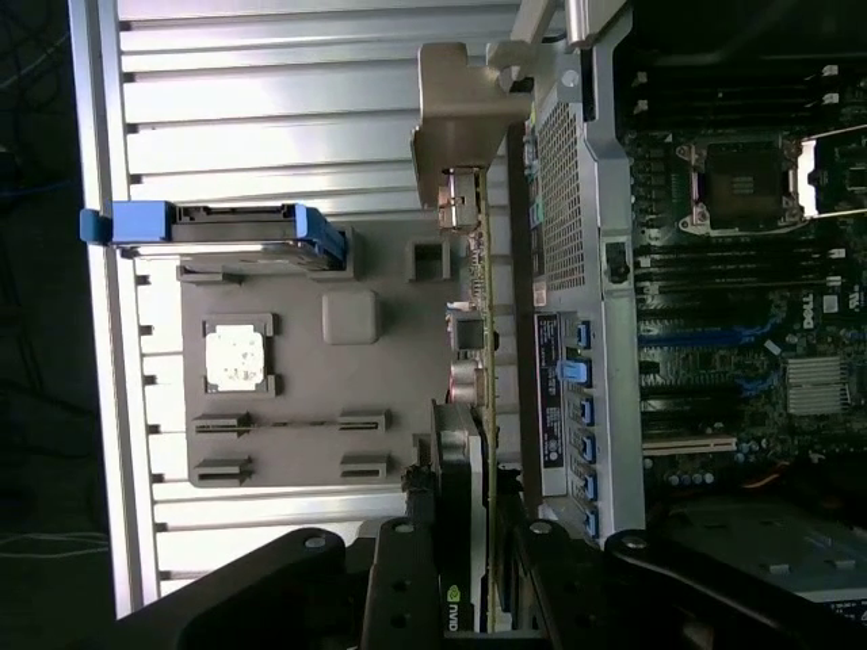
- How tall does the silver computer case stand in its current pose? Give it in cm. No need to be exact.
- It stands 16cm high.
